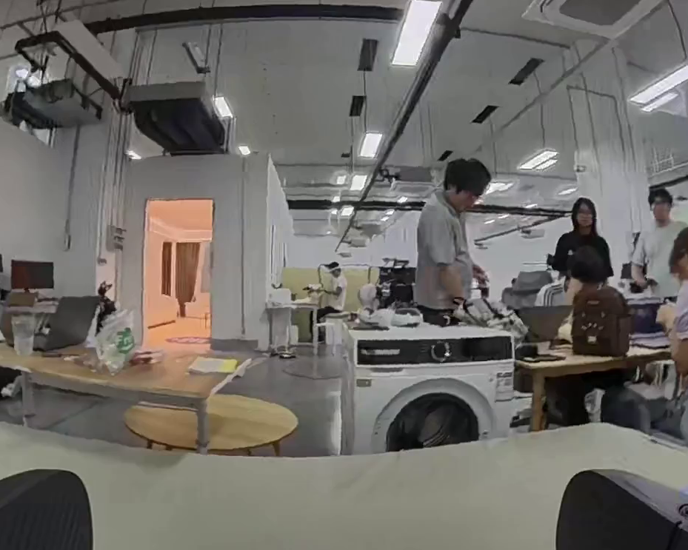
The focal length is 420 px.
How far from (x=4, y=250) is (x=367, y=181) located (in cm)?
664.9

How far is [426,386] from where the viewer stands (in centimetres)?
140.4

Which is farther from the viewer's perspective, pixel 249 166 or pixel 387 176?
pixel 387 176

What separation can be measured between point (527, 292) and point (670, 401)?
4.374 ft

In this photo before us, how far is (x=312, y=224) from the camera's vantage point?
8.350 metres

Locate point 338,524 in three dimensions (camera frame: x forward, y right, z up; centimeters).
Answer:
(69.6, -0.6, -46.3)

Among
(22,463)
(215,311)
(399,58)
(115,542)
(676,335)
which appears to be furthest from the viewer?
(215,311)

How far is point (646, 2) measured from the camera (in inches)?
93.28

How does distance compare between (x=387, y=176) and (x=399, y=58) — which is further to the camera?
(x=387, y=176)

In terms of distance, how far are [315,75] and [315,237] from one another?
3.180m

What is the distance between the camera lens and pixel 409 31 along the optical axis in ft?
11.649

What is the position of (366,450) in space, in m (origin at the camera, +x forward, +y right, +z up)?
(1.388, 0.084, -0.610)

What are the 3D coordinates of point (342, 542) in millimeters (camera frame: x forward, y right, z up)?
(633, 3, -460)

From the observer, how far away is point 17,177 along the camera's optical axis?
4.273m

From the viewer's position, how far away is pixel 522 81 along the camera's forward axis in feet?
24.577

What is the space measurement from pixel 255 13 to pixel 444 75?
199.42 inches

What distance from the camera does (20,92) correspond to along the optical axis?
405.4 cm

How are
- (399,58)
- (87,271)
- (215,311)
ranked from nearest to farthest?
(399,58), (87,271), (215,311)

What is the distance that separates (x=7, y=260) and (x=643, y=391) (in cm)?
593.7

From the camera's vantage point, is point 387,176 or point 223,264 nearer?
point 223,264

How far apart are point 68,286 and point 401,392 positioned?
545.7 centimetres

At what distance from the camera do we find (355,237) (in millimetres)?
8394

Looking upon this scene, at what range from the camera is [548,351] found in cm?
158.3
